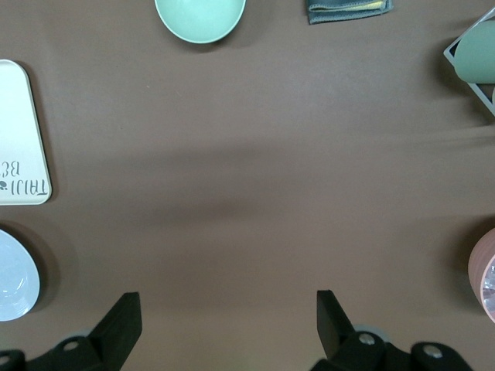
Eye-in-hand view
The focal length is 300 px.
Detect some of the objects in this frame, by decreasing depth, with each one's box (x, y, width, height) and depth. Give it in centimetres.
1. white bowl: [0, 230, 40, 92]; 62.2 cm
2. white rectangular tray: [0, 60, 51, 145]; 57.6 cm
3. mint green bowl: [155, 0, 91, 43]; 47.2 cm
4. green cup: [454, 20, 41, 63]; 38.0 cm

